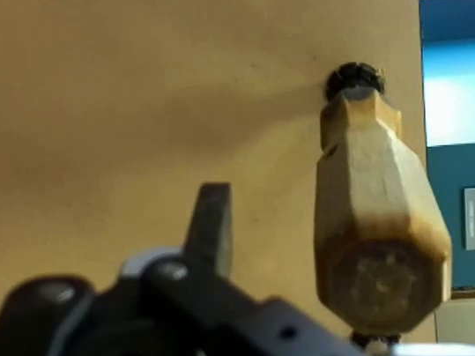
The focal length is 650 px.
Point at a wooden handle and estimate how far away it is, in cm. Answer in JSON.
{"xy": [381, 236], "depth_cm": 15.6}
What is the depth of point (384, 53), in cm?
31.9
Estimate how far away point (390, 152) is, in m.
0.201
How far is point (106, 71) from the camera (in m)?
0.334
